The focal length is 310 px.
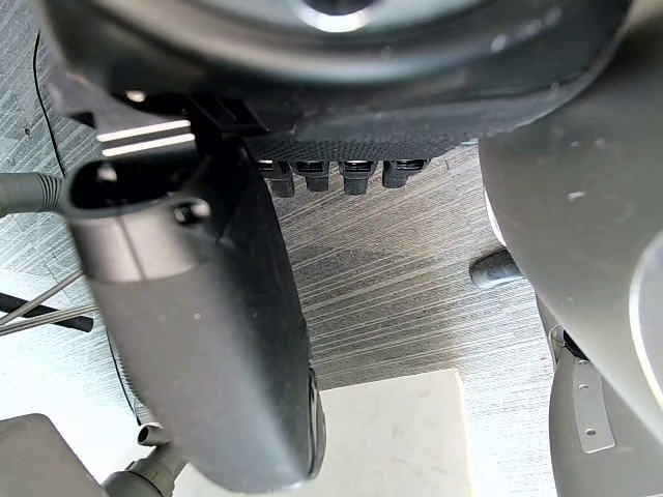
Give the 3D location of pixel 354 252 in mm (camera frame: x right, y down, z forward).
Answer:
(39, -1, 764)

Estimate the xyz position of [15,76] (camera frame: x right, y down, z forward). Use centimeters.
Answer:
(-86.9, -47.3, 79.5)

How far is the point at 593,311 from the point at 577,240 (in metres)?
0.03

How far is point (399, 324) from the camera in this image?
81.0 centimetres

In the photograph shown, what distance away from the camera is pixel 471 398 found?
0.84m

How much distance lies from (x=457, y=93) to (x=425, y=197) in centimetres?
65.8

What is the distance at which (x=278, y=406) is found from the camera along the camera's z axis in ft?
0.21

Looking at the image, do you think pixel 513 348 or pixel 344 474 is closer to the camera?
pixel 344 474

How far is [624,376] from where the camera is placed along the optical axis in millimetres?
101

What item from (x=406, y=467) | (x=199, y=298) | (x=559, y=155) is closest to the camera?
(x=199, y=298)

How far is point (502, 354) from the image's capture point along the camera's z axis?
2.543 feet

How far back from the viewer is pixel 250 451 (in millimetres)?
67

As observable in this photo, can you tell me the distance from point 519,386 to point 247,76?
3.160 ft

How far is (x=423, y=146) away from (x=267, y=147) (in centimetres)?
3.4

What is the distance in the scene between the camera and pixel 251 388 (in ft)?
0.20

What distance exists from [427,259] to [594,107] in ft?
2.25

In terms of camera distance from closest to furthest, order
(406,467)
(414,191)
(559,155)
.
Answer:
(559,155) → (406,467) → (414,191)

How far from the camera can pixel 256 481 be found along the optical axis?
0.07 meters

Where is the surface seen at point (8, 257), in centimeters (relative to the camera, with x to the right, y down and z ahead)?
(-113.2, 1.6, 103.7)

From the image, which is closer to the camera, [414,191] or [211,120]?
[211,120]

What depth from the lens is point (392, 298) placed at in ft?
2.58

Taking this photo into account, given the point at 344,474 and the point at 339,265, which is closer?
the point at 344,474

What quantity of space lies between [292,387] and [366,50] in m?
0.07
